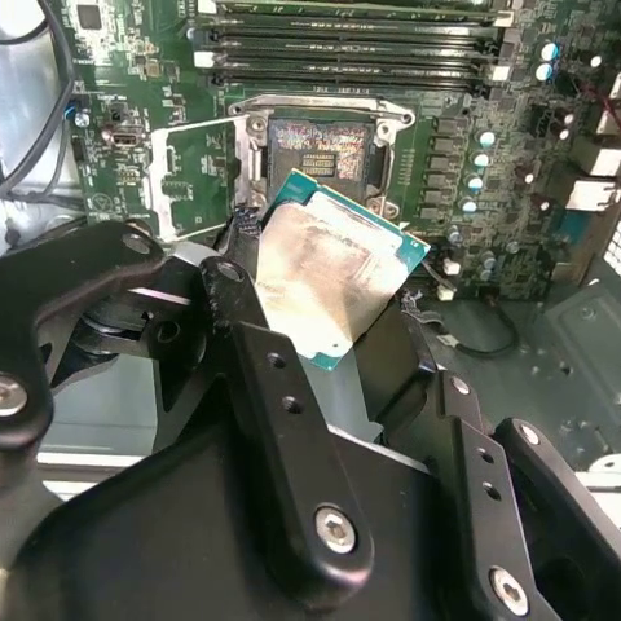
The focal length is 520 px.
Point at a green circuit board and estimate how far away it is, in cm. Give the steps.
Position in the image: (175, 71)
Edge pixels: (74, 150), (568, 150)
Apparent size = 568 - 74 = 494 px
Physical size ≈ 28.3 cm
Distance from the camera = focal length × physical size / apparent size = 520 × 28.3 / 494 = 29.8 cm
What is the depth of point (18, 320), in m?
0.071
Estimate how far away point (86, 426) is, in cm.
24.6
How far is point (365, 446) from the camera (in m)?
0.088
